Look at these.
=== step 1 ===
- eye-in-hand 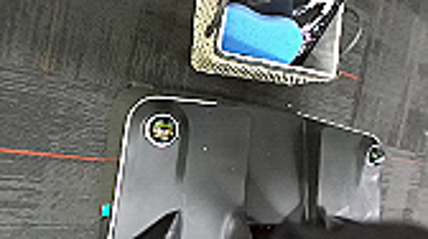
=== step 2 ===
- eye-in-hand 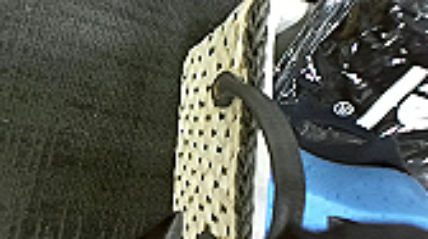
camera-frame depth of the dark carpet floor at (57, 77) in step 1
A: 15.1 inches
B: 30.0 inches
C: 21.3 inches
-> C
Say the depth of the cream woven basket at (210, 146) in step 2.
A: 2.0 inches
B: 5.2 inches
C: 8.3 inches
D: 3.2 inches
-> C
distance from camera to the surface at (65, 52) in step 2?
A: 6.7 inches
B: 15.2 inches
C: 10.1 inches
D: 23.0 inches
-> C
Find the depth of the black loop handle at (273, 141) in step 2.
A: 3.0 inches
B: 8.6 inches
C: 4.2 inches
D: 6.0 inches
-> C
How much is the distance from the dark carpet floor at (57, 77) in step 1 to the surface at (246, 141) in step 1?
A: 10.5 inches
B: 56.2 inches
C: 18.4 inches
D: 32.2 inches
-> C
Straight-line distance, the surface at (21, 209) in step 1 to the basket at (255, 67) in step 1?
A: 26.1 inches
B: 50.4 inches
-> A
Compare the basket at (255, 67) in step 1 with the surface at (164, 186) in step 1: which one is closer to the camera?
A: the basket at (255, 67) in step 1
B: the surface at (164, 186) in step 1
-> B
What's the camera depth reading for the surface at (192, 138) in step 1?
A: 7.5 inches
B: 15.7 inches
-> B
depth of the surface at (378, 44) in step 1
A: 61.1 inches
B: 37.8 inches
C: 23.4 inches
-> B
